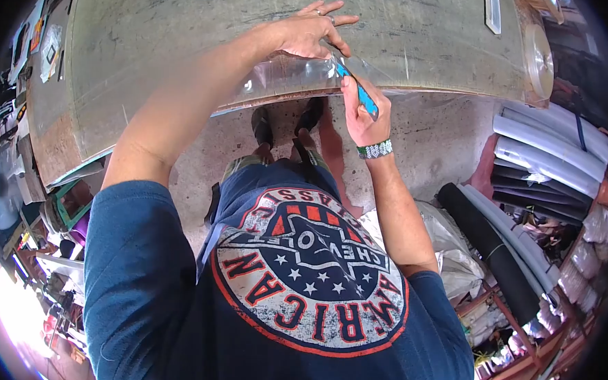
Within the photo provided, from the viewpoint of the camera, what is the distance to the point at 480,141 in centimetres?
147.7

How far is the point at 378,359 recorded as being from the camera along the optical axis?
0.427 feet

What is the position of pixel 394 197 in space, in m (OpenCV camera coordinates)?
(0.145, 0.013, 0.318)

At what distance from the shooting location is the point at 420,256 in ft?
1.01

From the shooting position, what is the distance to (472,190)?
1527 mm

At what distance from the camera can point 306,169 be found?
1.761 ft

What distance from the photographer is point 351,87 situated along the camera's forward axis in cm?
28.9

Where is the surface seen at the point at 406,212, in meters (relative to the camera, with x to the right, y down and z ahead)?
(0.171, 0.038, 0.322)

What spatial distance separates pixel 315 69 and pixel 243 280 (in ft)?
1.15

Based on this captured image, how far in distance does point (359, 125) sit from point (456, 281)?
138.4cm

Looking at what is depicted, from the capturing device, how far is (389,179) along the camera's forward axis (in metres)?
0.32

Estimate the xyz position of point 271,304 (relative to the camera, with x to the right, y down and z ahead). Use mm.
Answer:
(-27, 96, 157)

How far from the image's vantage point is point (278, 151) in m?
1.25

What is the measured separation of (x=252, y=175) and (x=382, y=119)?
31.8 cm

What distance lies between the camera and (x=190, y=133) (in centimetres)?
20.3

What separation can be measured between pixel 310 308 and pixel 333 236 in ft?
0.38

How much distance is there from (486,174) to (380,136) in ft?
7.34

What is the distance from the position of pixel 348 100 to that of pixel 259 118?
932mm
